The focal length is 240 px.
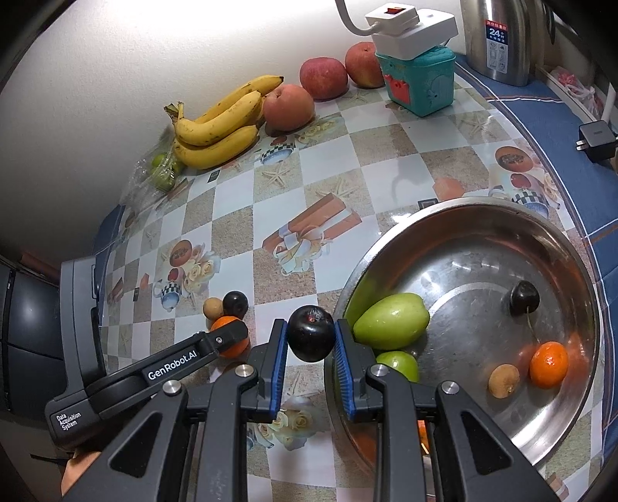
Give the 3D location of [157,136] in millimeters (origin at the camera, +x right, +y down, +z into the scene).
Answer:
(-342, -295, 398)

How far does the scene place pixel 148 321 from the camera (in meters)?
0.297

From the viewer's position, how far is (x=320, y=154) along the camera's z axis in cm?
26.2

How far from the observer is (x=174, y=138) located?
39.7 cm

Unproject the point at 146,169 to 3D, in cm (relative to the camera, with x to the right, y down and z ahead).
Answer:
(-38.7, -23.2, 43.7)

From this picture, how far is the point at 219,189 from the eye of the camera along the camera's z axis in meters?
0.312

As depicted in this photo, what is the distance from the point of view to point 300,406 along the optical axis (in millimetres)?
180

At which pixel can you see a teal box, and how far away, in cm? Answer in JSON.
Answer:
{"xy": [423, 83], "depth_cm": 18.0}

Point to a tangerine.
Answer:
[548, 365]

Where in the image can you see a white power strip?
(411,28)

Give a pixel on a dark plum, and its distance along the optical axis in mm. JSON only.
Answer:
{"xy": [311, 339], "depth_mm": 109}

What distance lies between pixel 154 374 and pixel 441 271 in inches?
8.22

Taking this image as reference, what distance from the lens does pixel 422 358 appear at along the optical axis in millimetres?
157

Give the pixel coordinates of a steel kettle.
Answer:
(502, 39)

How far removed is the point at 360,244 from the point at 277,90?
247 millimetres

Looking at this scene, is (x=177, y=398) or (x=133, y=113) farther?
(x=133, y=113)

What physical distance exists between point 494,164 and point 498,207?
3.32 inches

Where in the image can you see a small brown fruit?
[503, 380]

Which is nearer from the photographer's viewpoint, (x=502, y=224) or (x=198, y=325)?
(x=502, y=224)

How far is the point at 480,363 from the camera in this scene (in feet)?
0.445

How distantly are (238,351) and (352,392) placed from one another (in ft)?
0.508

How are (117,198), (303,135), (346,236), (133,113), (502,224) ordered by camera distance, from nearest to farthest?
(502,224) → (346,236) → (303,135) → (133,113) → (117,198)

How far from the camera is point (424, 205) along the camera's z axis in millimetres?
192
